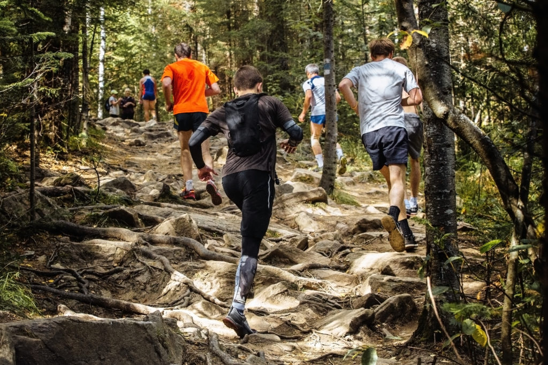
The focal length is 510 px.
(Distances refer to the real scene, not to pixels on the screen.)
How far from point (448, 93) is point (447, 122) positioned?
1125 mm

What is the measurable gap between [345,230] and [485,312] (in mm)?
6256

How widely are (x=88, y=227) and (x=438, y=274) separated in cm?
419

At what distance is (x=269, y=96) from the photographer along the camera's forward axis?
4.46 m

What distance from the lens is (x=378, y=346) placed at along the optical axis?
3.99m

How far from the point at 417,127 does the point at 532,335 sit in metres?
5.72

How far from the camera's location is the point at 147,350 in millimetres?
2955

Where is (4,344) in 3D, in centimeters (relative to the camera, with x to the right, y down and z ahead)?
(-123, 74, 232)

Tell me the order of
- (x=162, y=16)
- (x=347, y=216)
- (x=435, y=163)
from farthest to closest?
(x=162, y=16), (x=347, y=216), (x=435, y=163)

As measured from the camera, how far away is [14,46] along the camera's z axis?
697 cm

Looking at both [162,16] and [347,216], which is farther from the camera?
[162,16]

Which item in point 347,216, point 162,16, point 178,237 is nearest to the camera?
point 178,237

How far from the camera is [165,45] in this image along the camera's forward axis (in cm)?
2770

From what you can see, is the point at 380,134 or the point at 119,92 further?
the point at 119,92

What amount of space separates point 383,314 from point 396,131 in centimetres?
234

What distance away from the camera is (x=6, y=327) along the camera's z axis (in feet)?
7.98

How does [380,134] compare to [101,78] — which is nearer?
[380,134]

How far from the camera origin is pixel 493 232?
5.75 metres

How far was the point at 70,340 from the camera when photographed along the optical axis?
266 centimetres

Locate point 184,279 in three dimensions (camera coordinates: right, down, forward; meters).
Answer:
(-0.90, 0.98, 5.11)

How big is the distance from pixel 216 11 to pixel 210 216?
15241 millimetres

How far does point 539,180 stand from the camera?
410 cm

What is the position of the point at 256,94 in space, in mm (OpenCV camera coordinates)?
(-151, -760, 4395)
